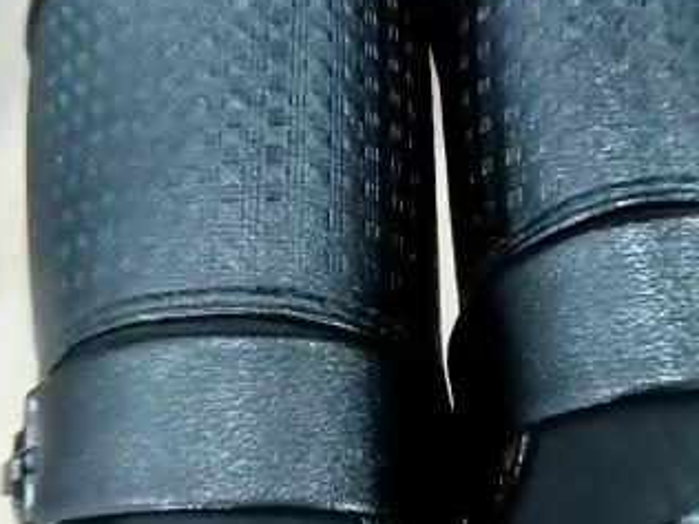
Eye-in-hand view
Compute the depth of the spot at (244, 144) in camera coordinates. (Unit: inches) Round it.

5

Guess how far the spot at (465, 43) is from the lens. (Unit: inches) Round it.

5

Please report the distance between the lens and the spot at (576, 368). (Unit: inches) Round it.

4

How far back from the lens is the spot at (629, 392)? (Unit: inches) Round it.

4

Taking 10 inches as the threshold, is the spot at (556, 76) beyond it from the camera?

No

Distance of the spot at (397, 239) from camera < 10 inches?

Yes

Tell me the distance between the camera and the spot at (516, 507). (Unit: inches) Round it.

4

